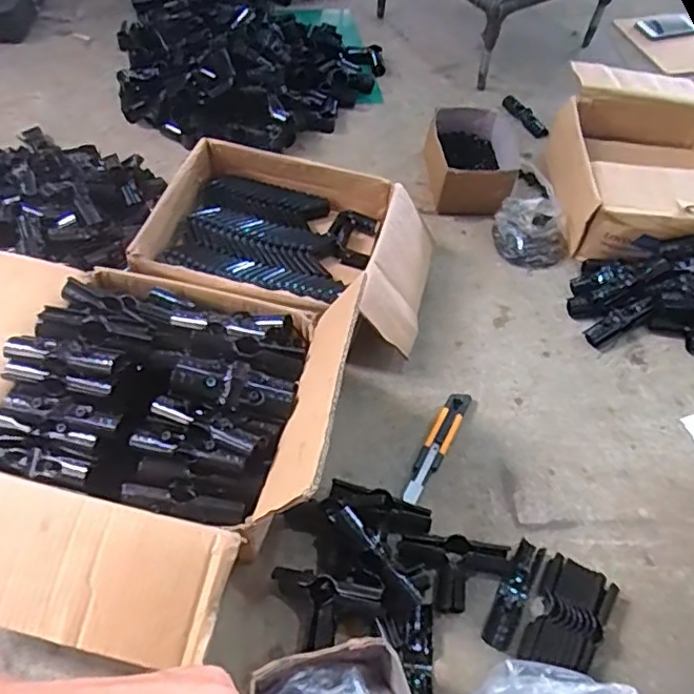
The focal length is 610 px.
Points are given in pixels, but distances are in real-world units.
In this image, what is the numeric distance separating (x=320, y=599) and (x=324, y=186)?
0.615m

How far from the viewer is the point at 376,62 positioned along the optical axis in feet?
4.459

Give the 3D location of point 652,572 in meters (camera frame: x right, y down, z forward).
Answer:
(0.377, 0.277, 0.766)

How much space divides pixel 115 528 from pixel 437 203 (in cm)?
76.8

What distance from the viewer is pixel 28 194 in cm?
96.9

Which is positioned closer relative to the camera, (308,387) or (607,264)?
(308,387)

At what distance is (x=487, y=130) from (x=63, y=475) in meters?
0.970

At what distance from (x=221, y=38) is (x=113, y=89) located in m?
0.240

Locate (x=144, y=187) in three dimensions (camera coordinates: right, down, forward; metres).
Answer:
(-0.345, -0.272, 1.039)

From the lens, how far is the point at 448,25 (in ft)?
4.805

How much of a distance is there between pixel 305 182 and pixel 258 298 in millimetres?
271

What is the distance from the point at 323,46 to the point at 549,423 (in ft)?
3.149

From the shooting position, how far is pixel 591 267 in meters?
1.021

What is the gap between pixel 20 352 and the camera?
0.683 meters

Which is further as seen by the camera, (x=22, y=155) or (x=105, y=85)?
(x=105, y=85)

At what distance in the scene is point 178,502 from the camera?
2.147ft

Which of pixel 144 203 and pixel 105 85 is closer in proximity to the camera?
pixel 144 203

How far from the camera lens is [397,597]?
0.711m

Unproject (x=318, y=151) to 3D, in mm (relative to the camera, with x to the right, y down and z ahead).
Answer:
(-58, -390, 1208)

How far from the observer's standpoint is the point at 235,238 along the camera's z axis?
37.27 inches

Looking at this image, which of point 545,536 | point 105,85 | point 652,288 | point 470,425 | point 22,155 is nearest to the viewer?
point 545,536

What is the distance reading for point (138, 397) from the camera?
0.674 meters

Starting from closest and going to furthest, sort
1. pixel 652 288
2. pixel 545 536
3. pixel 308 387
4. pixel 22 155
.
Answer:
pixel 308 387
pixel 545 536
pixel 652 288
pixel 22 155
